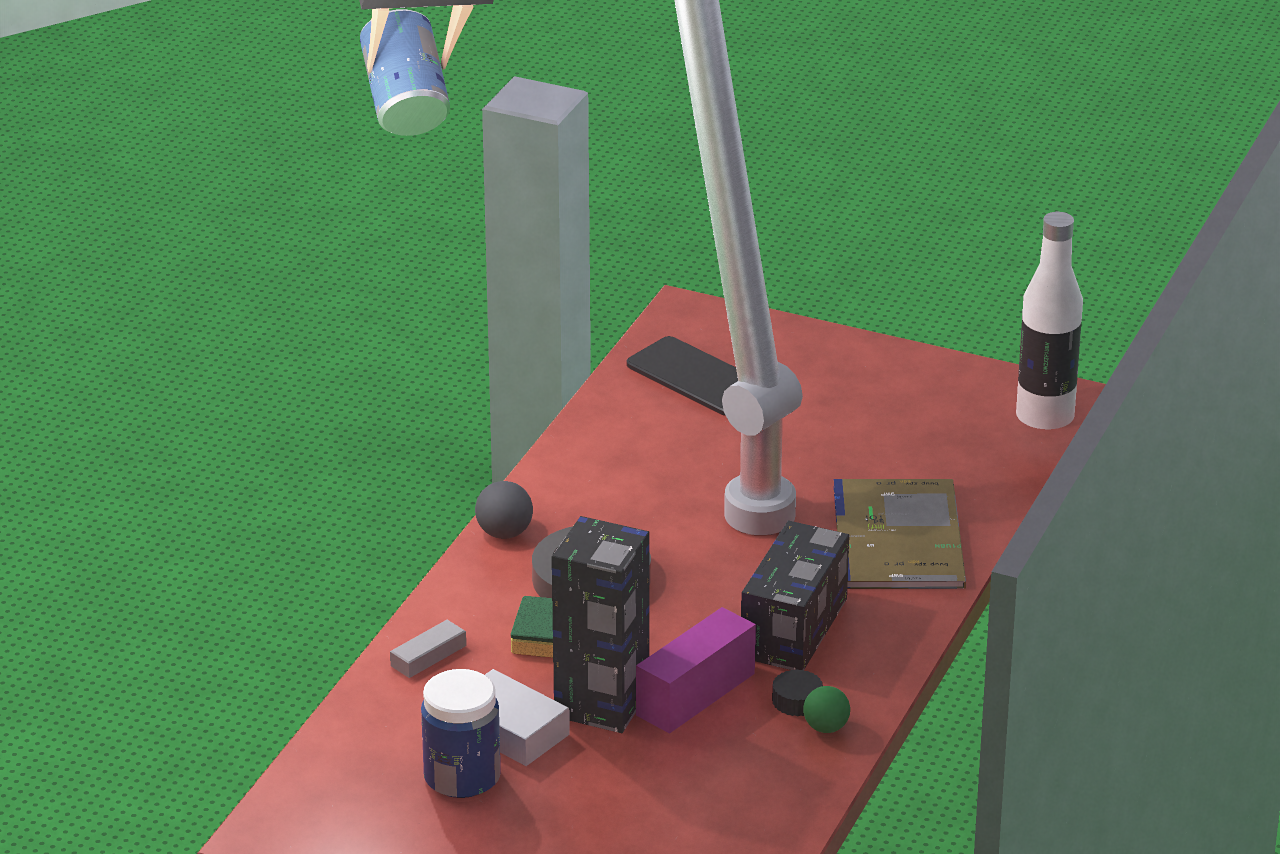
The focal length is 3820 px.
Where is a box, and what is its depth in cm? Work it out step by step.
Location: (600, 621)
Edges: (601, 520), (601, 727)
Size in the image = 727 - 520 = 207 px
True size ≈ 19.5 cm
Distance from the camera = focal length * true size / size in the image = 3820 * 19.5 / 207 = 359.9 cm
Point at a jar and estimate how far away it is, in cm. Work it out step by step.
Location: (460, 733)
Edges: (458, 669), (463, 797)
Size in the image = sqrt((463 - 458)^2 + (797 - 669)^2) = 128 px
True size ≈ 11.4 cm
Distance from the camera = focal length * true size / size in the image = 3820 * 11.4 / 128 = 340.2 cm
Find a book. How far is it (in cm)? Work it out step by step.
Location: (900, 533)
Edges: (849, 534), (959, 534)
Size in the image = 959 - 849 = 110 px
True size ≈ 10.8 cm
Distance from the camera = focal length * true size / size in the image = 3820 * 10.8 / 110 = 375.1 cm
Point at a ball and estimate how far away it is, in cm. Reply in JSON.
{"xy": [826, 709], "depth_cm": 345.6}
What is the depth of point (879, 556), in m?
3.70
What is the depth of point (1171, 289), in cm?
314.8
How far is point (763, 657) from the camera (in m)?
3.57
